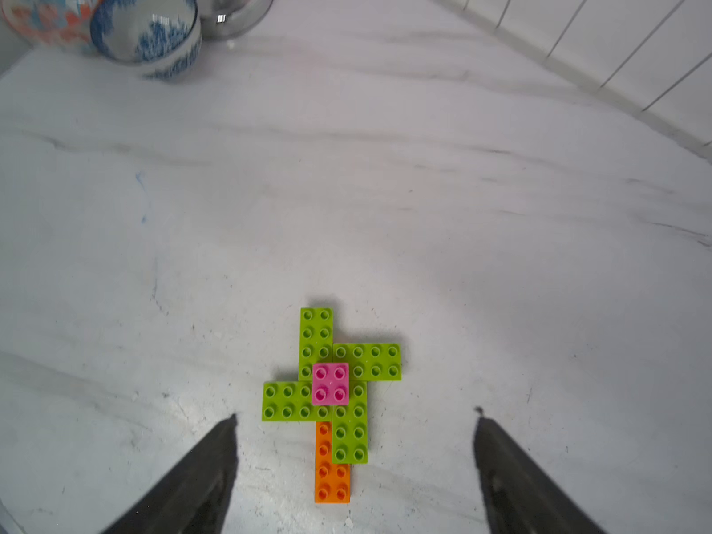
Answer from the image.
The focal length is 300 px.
Please report the distance between the lens and the orange bar at (331, 473). -> Approx. 26.9 cm.
Please report the distance between the lens and the pink square brick at (329, 373). -> Approx. 26.1 cm.
Please report the distance between the lens and the green brick at (317, 317). -> Approx. 29.0 cm.
Please report the distance between the lens and the lime-green lego brick at (287, 397). -> Approx. 27.4 cm.
left/right distance from the fingertips to the orange bar at (331, 473) -> Left: 2.8 cm.
I need to center on the pink square brick at (329, 373). Shift left or right? -> Left.
